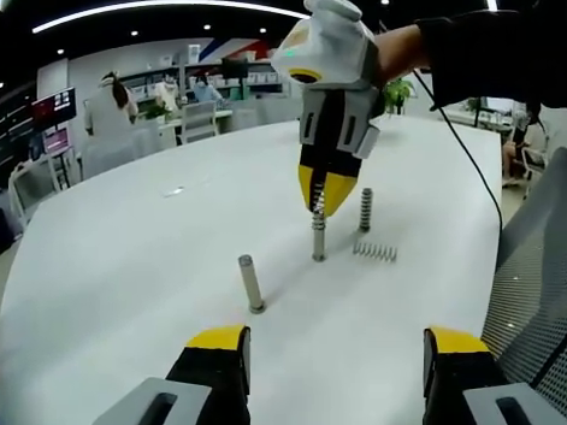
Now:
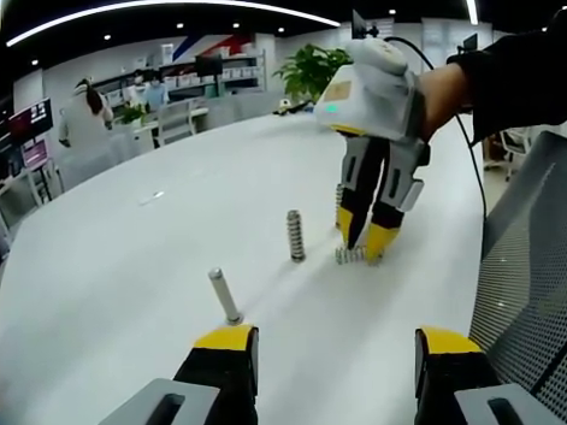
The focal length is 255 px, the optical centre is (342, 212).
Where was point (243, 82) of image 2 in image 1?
[268, 87]
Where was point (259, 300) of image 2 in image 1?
[279, 293]
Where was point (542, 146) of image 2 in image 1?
[556, 162]
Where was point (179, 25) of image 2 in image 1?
[206, 27]
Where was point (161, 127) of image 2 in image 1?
[185, 125]
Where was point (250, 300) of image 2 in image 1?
[272, 292]
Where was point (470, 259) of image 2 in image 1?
[484, 267]
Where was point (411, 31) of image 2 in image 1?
hidden
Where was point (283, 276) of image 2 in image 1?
[303, 272]
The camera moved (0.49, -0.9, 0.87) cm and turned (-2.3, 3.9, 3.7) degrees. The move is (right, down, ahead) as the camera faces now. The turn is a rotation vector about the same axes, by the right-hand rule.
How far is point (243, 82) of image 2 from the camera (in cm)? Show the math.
Match in image 1: (268, 87)
Lens distortion: too large to triangulate
Estimated depth: about 521.2 cm
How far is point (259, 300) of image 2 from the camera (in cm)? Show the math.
Match in image 1: (279, 293)
Lens distortion: too large to triangulate
Estimated depth: about 22.1 cm
